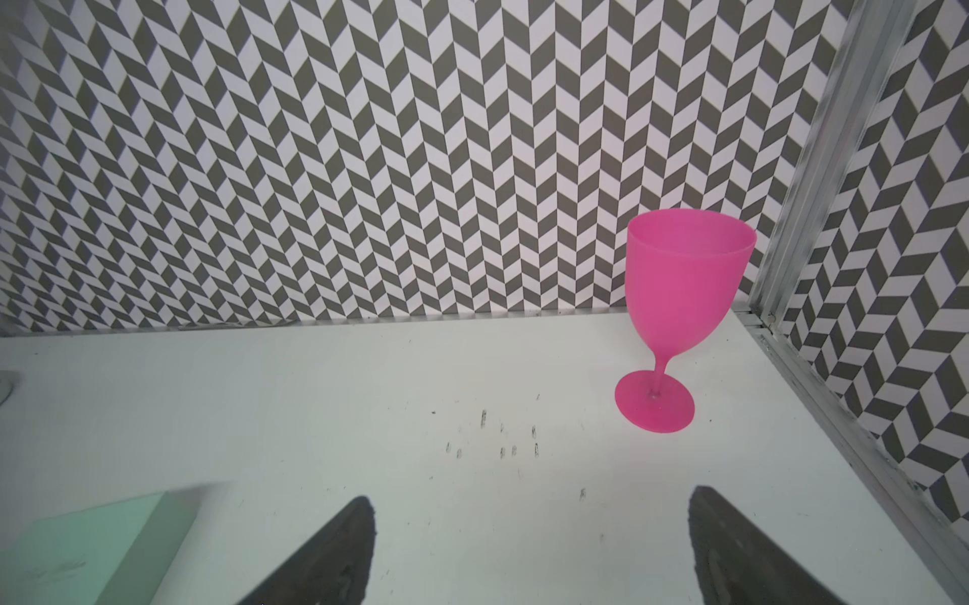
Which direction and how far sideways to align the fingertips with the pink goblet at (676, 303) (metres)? 0.12 to the right
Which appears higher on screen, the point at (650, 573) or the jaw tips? the jaw tips
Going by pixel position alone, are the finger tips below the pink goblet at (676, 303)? yes
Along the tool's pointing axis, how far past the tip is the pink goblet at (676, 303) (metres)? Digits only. 0.15
